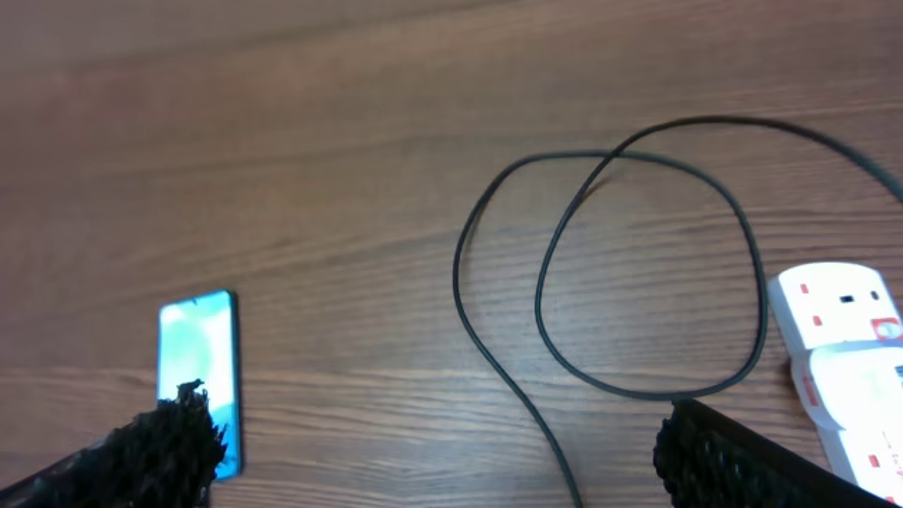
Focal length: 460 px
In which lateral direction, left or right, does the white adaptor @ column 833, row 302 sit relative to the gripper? right
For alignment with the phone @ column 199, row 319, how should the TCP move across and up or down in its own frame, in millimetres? 225 mm to the left, 154 mm down
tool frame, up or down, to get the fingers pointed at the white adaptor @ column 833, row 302 down
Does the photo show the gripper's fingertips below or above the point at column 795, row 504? above
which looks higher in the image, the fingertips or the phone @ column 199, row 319 the phone @ column 199, row 319
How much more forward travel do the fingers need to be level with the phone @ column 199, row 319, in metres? 0.274 m
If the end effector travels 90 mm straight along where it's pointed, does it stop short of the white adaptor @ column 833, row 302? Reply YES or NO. YES
